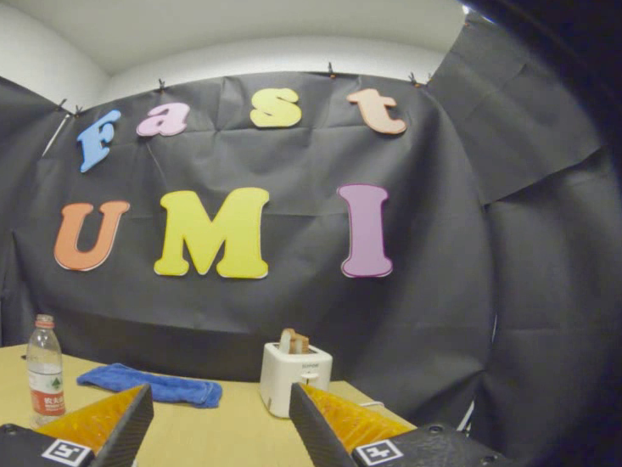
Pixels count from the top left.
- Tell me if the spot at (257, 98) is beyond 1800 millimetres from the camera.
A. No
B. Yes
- A
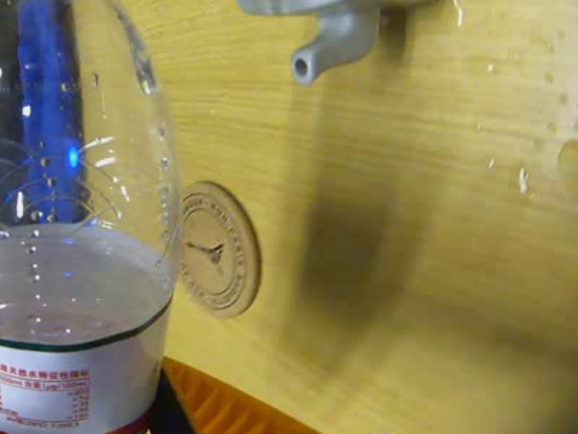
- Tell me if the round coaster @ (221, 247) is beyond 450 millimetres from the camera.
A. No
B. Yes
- A
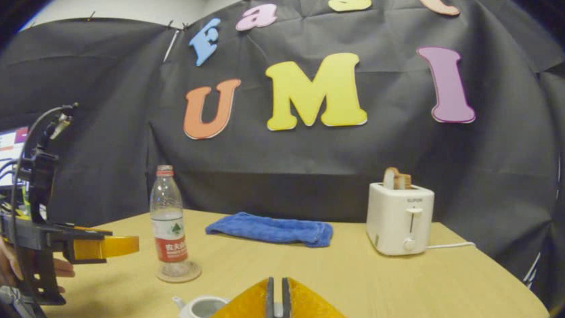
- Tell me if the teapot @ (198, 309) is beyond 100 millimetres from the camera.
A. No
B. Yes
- B
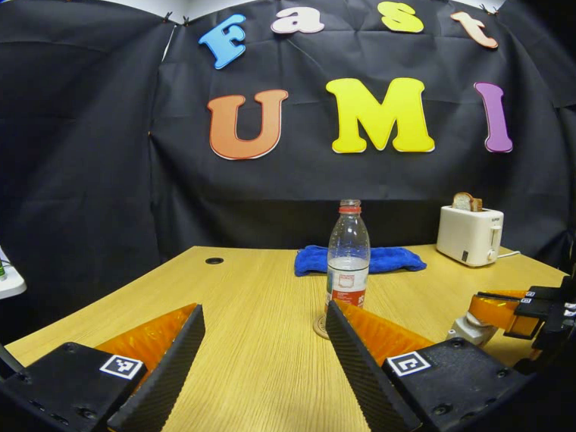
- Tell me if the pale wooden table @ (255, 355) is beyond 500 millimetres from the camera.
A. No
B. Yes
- A
